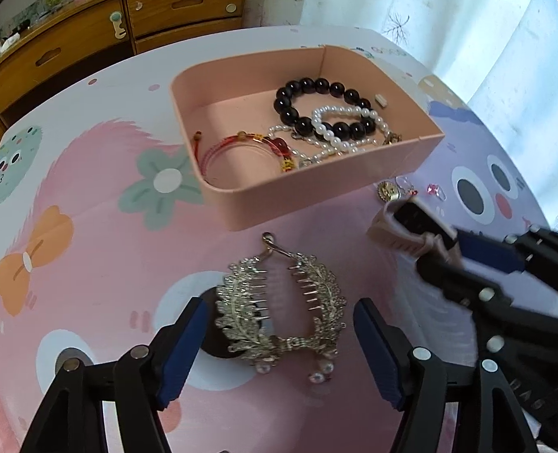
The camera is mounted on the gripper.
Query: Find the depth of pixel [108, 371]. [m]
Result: about 0.062m
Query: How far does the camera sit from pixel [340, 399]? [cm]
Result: about 12.0cm
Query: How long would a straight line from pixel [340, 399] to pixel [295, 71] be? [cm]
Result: about 26.4cm
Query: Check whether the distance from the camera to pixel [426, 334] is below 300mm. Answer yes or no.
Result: yes
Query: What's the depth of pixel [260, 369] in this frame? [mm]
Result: about 123mm
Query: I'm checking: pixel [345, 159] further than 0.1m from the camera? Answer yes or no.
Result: yes
